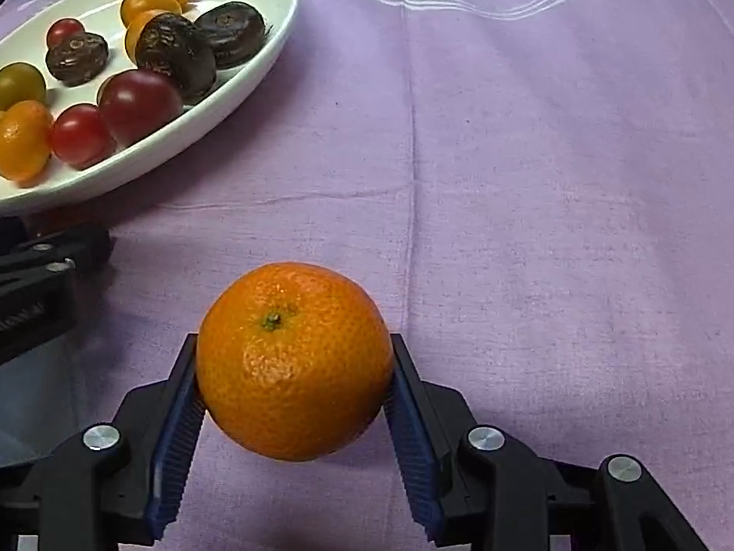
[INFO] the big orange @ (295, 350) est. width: 4.2 cm
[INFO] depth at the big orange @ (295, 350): 9.1 cm
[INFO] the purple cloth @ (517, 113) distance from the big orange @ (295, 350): 16.2 cm
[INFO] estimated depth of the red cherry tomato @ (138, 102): 19.7 cm
